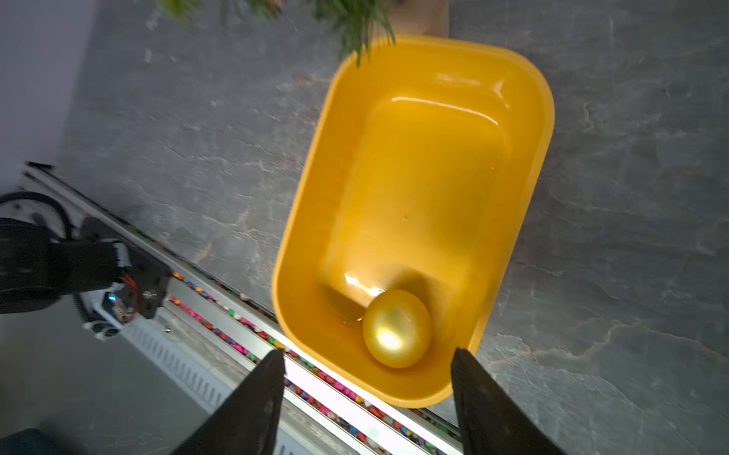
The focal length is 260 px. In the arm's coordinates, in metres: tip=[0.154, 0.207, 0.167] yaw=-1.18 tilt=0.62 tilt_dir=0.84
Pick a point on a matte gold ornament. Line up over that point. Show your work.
Matte gold ornament: at (396, 329)
Where the gripper would land: (412, 300)
Gap right in the picture: about -0.012 m
Gap up in the picture: about -0.020 m
Picture right, in the arm's axes = (cos(yaw), sin(yaw)) = (cos(-1.18), sin(-1.18)) = (0.381, -0.925)
Picture up, in the arm's axes = (-sin(yaw), cos(yaw)) = (0.925, 0.381)
Move = gap right * picture right + gap up * picture up = -0.012 * (0.381, -0.925) + (-0.020) * (0.925, 0.381) = (-0.023, 0.003) m
Goal = tip + move = (0.154, 0.207) + (-0.023, 0.003) = (0.131, 0.210) m
Distance to move = sqrt((-0.023)^2 + 0.003^2) = 0.023 m
Already lined up (within 0.02 m)? 0.023 >= 0.02, so no
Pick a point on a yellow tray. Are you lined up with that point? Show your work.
Yellow tray: at (299, 220)
Where the gripper would land: (412, 300)
Gap right in the picture: about -0.093 m
Gap up in the picture: about 0.062 m
Picture right, in the arm's axes = (cos(yaw), sin(yaw)) = (cos(-1.18), sin(-1.18)) = (0.381, -0.925)
Picture up, in the arm's axes = (-sin(yaw), cos(yaw)) = (0.925, 0.381)
Move = gap right * picture right + gap up * picture up = -0.093 * (0.381, -0.925) + 0.062 * (0.925, 0.381) = (0.022, 0.110) m
Goal = tip + move = (0.154, 0.207) + (0.022, 0.110) = (0.176, 0.317) m
Distance to move = sqrt(0.022^2 + 0.110^2) = 0.112 m
Lined up (within 0.02 m)? 0.112 >= 0.02, so no
